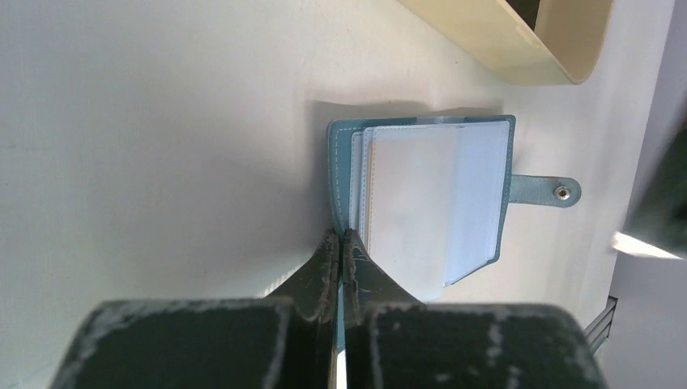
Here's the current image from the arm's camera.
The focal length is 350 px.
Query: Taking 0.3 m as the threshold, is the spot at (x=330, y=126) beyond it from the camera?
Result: No
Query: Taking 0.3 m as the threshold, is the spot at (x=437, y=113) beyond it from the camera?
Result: No
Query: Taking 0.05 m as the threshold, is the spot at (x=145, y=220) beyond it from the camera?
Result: Yes
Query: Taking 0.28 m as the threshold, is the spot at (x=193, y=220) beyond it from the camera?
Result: No
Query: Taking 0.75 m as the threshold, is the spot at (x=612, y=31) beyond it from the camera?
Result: No
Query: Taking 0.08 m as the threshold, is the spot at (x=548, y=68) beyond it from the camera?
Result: Yes
